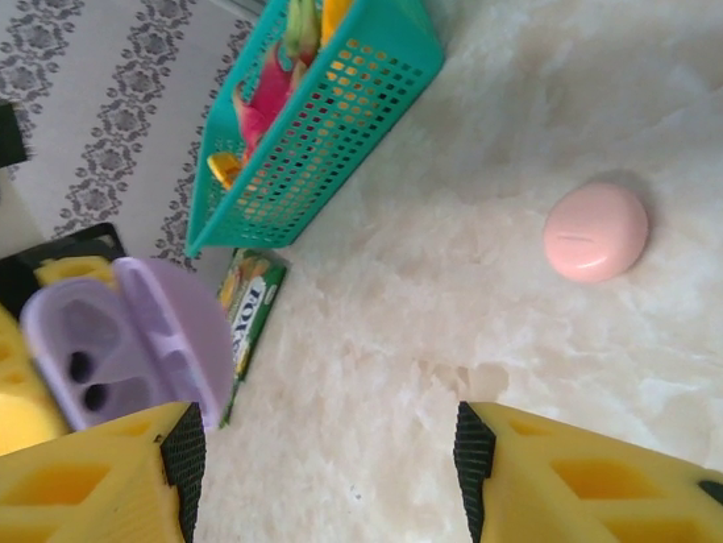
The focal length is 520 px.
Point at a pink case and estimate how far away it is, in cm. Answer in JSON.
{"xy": [595, 232], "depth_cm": 23.6}
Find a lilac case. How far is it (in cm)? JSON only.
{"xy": [124, 344], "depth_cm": 12.8}
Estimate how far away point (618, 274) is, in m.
0.242
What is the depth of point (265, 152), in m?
0.439
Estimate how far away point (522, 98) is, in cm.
33.8
